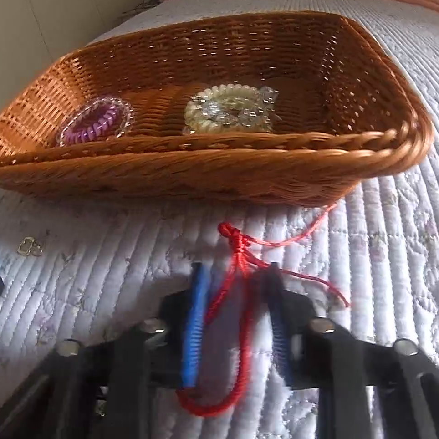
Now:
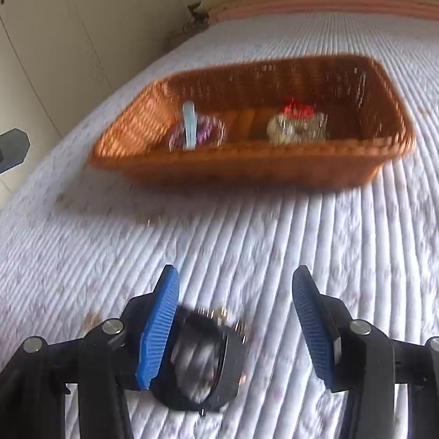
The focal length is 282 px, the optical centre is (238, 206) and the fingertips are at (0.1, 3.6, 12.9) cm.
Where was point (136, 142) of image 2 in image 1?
[28, 136]
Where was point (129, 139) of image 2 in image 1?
[17, 133]
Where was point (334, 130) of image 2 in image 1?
[287, 115]
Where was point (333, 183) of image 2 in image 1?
[283, 199]
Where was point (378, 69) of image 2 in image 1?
[355, 29]
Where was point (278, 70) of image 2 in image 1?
[214, 32]
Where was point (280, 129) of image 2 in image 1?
[203, 113]
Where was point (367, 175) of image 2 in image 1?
[343, 186]
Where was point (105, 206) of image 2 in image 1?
out of view
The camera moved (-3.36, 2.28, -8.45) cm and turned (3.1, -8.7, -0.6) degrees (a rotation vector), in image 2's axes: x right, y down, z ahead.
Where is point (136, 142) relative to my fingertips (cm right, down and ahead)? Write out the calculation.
In image 1: (28, 136)
Lens distortion: too large to triangulate
Depth ~ 30.0 cm
Right of the camera ~ -11.5 cm
Down from the camera ~ -7.3 cm
Offset = (right, down, depth) - fingertips = (-11.5, -7.3, 30.0) - (0.1, 3.6, 12.9) = (-11.6, -10.9, 17.1) cm
If I closed now, would that point be between the fingertips? no
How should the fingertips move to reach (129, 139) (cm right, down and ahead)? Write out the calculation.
In image 1: (17, 133)
Lens distortion: too large to triangulate
Depth ~ 29.1 cm
Right of the camera ~ -12.1 cm
Down from the camera ~ -7.5 cm
Offset = (right, down, depth) - fingertips = (-12.1, -7.5, 29.1) - (0.1, 3.6, 12.9) = (-12.2, -11.1, 16.2) cm
If I closed now, would that point be between the fingertips? no
